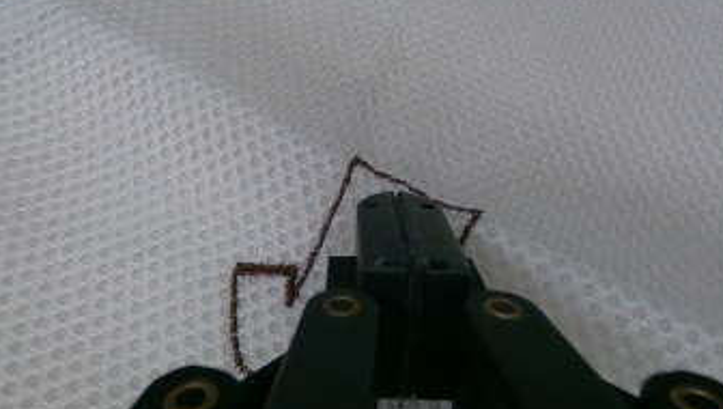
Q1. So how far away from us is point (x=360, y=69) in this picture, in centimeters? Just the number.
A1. 13.9

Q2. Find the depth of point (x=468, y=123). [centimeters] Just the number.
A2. 13.3

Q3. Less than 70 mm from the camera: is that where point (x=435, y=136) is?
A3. no

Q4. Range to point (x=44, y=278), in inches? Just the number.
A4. 4.3

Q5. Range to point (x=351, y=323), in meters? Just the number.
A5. 0.067

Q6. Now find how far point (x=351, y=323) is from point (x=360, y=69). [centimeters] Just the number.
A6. 9.2

